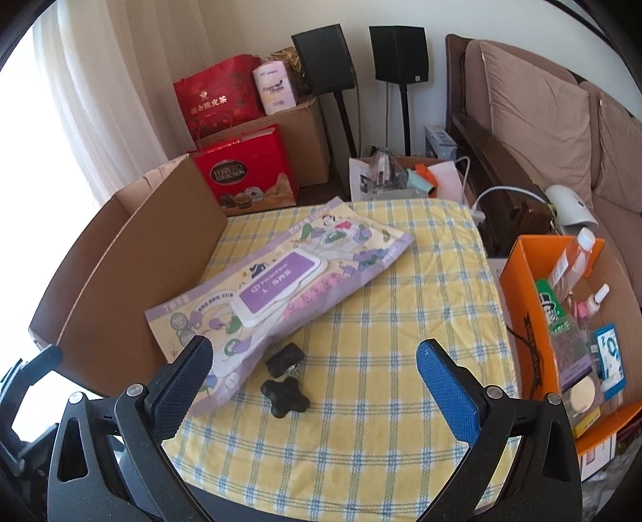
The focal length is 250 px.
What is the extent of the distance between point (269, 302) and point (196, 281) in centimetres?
15.5

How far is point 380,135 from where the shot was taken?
0.90m

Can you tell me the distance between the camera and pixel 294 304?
23.2 centimetres

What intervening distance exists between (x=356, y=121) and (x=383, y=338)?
0.91 metres

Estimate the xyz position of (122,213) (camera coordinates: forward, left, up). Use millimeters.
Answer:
(398, 409, 113)

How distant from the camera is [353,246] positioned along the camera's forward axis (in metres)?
0.29

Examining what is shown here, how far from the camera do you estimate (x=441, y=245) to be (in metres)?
0.28

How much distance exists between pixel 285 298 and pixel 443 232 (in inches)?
8.71

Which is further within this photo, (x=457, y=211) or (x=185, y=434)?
(x=457, y=211)

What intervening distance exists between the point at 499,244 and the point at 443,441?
434 millimetres

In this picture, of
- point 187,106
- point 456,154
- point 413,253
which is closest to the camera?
point 413,253

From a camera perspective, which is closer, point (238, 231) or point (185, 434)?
point (185, 434)

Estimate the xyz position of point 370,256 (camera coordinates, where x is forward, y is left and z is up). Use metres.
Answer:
(0.277, -0.064, 0.011)

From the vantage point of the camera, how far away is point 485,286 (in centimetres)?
23.0

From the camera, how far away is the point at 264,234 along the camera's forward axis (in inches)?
14.61

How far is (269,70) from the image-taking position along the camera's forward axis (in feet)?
1.72

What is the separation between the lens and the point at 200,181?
0.33m
